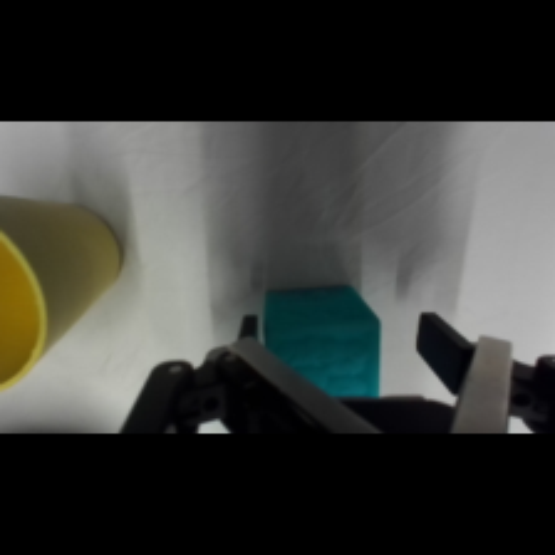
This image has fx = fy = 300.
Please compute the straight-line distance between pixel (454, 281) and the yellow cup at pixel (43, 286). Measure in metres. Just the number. 0.207
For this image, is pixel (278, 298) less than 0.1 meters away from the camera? No.
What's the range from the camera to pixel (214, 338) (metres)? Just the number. 0.193
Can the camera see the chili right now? No.
